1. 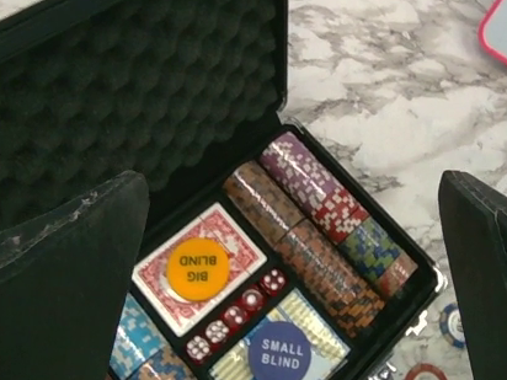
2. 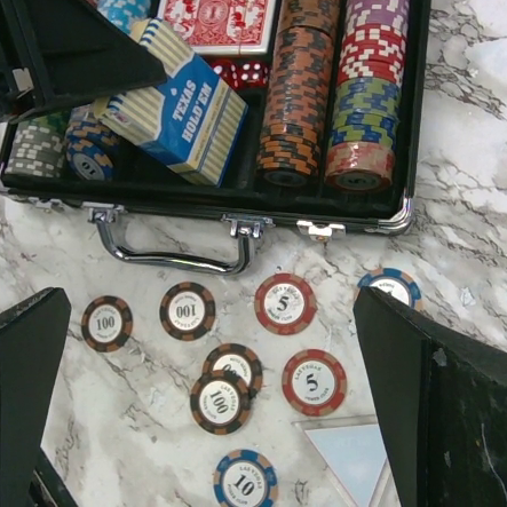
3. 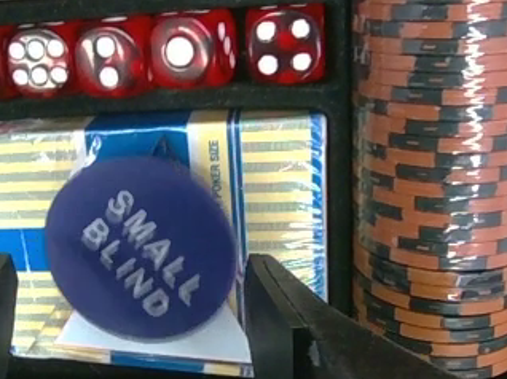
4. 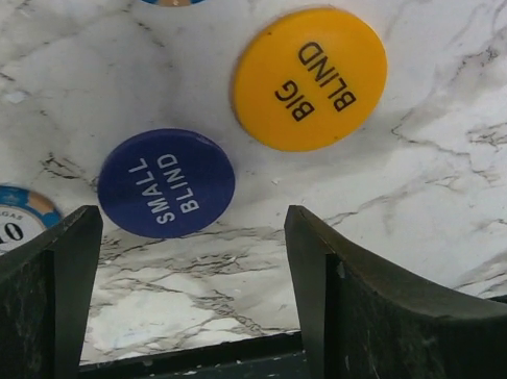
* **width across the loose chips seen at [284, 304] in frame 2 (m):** 0.039
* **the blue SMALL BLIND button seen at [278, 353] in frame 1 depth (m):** 0.396
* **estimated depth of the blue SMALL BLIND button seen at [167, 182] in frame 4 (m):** 0.156
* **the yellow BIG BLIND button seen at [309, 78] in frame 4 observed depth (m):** 0.139
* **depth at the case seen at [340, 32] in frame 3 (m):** 0.156
